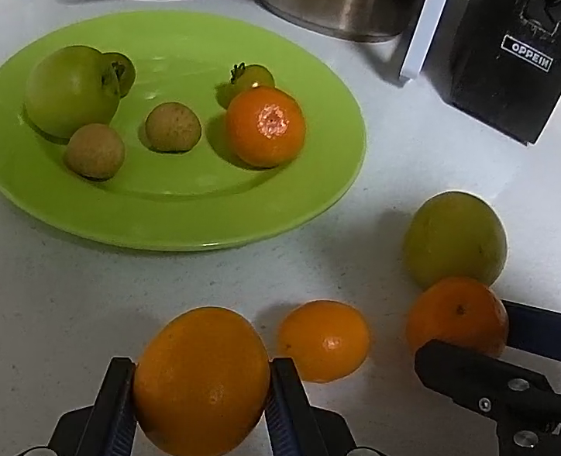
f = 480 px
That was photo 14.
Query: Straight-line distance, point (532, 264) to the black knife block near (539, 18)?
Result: ~18.1 cm
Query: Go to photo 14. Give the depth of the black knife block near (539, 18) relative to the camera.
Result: ~29.0 cm
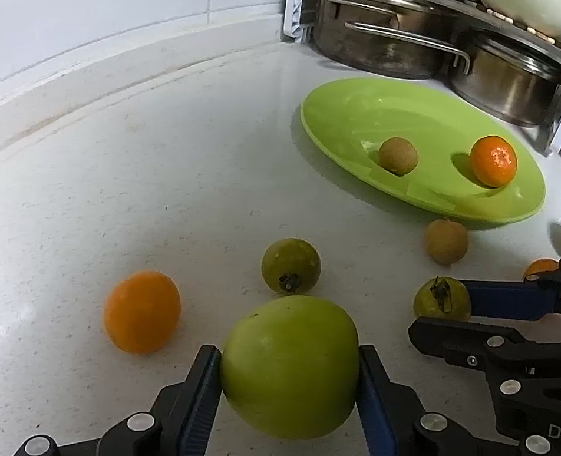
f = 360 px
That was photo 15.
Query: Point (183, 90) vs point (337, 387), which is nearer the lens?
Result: Point (337, 387)
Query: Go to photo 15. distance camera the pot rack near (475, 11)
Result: ~30.2 cm
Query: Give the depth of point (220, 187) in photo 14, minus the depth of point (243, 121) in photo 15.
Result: -7.1 cm
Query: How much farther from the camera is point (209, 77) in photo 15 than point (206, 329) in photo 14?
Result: 27.3 cm
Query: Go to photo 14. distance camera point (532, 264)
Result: ~25.9 cm
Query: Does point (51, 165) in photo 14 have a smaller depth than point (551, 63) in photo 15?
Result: Yes
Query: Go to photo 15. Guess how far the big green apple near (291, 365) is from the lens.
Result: ~9.5 cm
